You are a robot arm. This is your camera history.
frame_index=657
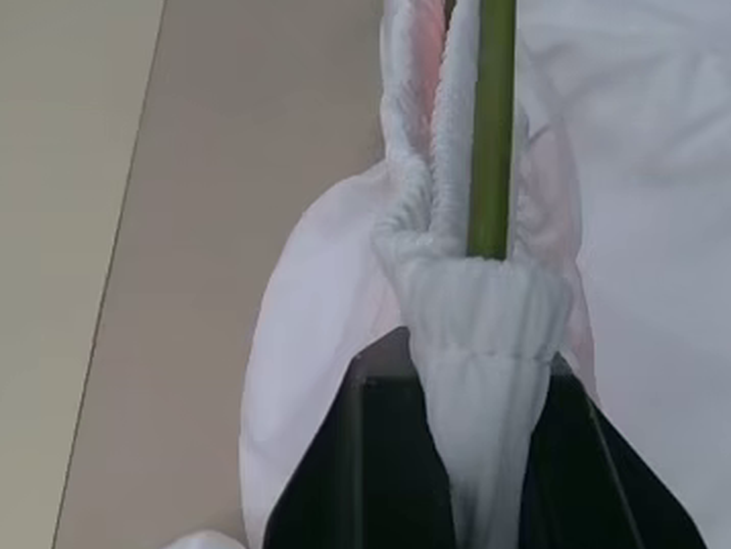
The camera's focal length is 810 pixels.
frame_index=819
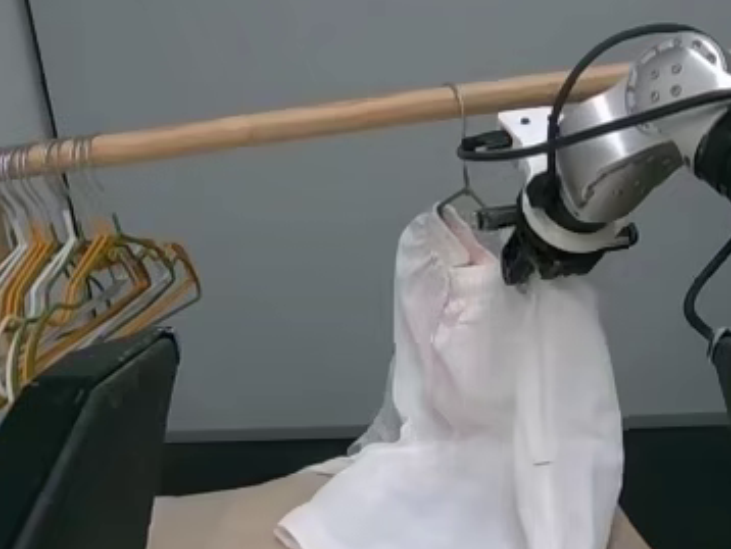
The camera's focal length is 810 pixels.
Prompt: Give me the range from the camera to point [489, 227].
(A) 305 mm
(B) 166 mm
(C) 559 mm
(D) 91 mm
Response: (C)

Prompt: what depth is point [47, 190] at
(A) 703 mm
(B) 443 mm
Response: (A)

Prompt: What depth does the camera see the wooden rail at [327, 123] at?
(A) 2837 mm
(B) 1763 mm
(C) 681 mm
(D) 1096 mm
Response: (C)

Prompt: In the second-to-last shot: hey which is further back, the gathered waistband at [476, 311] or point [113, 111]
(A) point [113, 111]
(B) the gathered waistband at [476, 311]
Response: (A)

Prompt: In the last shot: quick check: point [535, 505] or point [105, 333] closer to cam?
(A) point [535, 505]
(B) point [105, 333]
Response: (A)

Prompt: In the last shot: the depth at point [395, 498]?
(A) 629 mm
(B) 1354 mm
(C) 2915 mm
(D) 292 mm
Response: (A)

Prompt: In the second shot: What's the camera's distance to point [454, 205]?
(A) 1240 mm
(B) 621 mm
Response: (B)

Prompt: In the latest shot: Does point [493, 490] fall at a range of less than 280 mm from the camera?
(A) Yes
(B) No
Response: (B)

